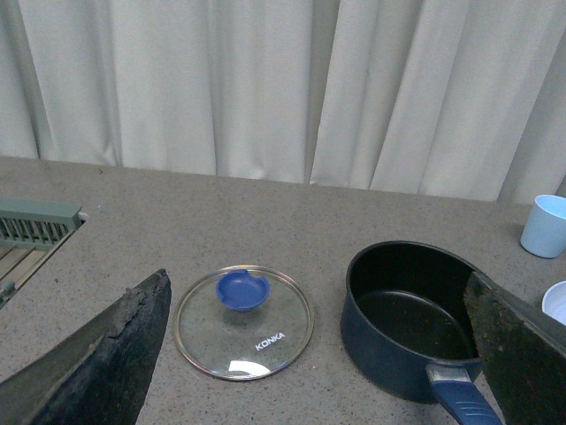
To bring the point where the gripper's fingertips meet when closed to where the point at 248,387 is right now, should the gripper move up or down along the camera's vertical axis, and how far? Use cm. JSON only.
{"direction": "down", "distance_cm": 15.6}

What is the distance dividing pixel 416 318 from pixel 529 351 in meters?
0.397

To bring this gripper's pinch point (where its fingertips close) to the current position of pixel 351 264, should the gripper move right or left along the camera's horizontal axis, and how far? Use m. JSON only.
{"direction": "right", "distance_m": 0.068}

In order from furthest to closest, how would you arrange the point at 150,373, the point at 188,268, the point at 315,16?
1. the point at 315,16
2. the point at 188,268
3. the point at 150,373

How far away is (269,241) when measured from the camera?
57.1 centimetres

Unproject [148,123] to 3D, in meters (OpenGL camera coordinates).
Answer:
(-0.267, 0.188, -0.698)

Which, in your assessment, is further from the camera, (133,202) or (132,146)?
(132,146)

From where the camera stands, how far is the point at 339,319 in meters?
0.446

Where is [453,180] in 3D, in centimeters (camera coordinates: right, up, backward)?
(34.4, 7.7, -70.9)

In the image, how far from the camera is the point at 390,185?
2.381 ft

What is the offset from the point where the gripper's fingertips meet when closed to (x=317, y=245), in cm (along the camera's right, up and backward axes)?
(4.5, -2.6, -46.9)

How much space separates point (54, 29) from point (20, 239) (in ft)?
1.239

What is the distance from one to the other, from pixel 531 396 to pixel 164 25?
2.244 ft

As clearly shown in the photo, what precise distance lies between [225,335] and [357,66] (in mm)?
477

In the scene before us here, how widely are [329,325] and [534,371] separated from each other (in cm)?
37.6

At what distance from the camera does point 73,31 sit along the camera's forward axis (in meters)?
0.614

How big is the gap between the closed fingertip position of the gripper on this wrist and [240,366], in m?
0.317

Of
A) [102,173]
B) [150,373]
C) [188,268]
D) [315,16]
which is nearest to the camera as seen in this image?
[150,373]

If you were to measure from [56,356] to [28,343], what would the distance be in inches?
16.54

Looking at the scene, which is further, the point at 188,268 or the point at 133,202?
the point at 133,202

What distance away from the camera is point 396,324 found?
1.423 feet

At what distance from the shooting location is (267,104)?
653 mm

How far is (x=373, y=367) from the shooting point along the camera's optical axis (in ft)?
1.180

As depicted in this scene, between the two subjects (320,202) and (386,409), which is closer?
(386,409)

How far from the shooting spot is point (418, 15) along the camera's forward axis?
56.0 cm

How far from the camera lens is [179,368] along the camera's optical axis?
1.228 ft

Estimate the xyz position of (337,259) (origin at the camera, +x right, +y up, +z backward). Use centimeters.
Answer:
(8.4, -6.4, -54.4)
